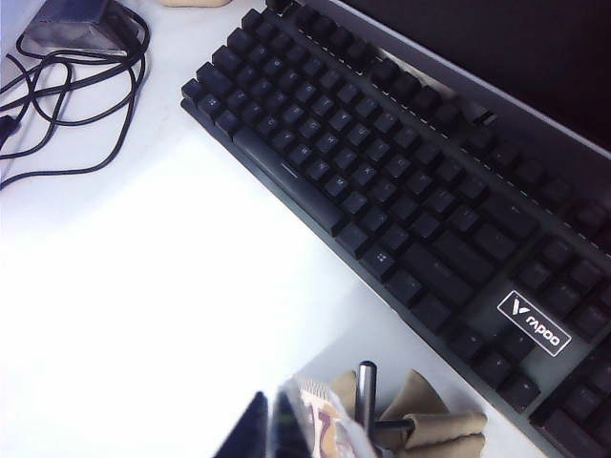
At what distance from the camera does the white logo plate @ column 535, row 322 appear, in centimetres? 26.1 centimetres
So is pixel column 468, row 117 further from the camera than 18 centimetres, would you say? yes
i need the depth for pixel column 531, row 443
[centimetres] 27.8 centimetres
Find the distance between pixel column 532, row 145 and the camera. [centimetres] 28.1 centimetres
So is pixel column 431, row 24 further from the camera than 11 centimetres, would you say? yes
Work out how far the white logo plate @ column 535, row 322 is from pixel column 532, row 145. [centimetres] 11.2 centimetres
